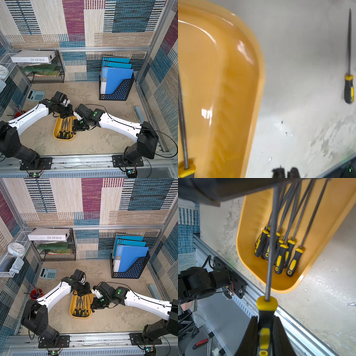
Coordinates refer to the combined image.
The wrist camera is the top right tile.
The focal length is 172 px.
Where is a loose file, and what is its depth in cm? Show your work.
Pixel: (349, 58)
Edge pixels: (349, 9), (349, 104)
Apparent size = 104 - 9 = 95 px
Actual size ≈ 17.0 cm
Distance from the camera = focal length * actual size / apparent size = 172 * 17.0 / 95 = 30.8 cm
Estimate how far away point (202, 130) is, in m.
0.190
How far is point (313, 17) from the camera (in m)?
0.241
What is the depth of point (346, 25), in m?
0.290
